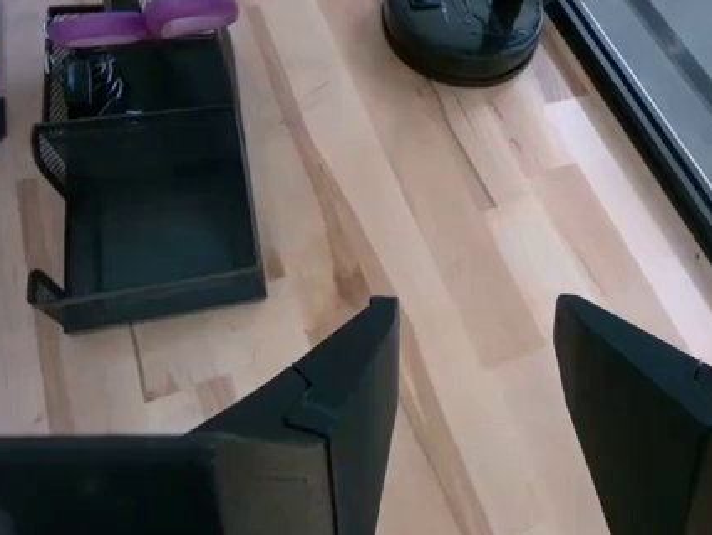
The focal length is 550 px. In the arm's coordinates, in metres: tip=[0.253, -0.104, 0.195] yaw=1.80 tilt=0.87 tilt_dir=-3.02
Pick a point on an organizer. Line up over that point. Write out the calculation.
Organizer: pixel (143, 166)
Spot straight below the gripper: (409, 456)
Offset right in the picture ~ -0.167 m
Offset up in the picture ~ 0.158 m
Picture right, in the arm's axes = (cos(yaw), sin(yaw)) = (cos(1.80), sin(1.80)) = (-0.227, 0.974)
Picture up, in the arm's axes = (-sin(yaw), cos(yaw)) = (-0.974, -0.227)
Move = offset right * picture right + offset up * picture up = -0.167 * (-0.227, 0.974) + 0.158 * (-0.974, -0.227) = (-0.116, -0.199) m
Target = tip + move = (0.253, -0.104) + (-0.116, -0.199) = (0.137, -0.303) m
Distance to move = sqrt((-0.116)**2 + (-0.199)**2) = 0.230 m
Lined up already (within 0.02 m)? 0.230 >= 0.02, so no
